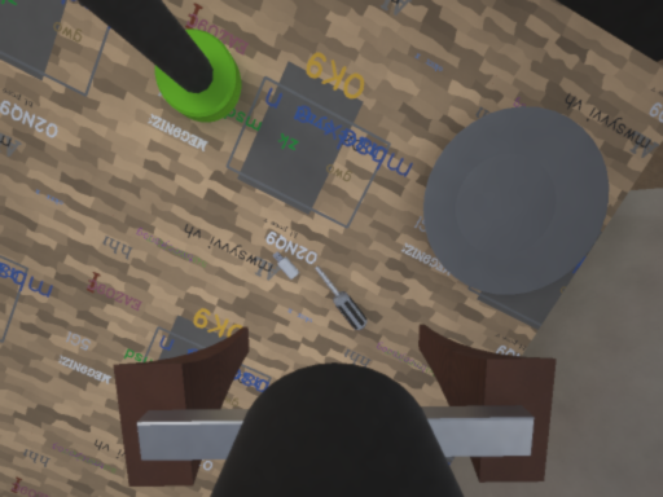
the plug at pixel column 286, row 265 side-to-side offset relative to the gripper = left: 5.8 centimeters
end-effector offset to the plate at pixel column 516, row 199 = right: 22.9 centimeters, then up: 9.4 centimeters, then forward: 17.1 centimeters
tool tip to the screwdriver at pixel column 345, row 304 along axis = 15.6 centimeters
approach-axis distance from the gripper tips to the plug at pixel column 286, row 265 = 16.6 centimeters
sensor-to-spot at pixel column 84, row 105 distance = 29.3 centimeters
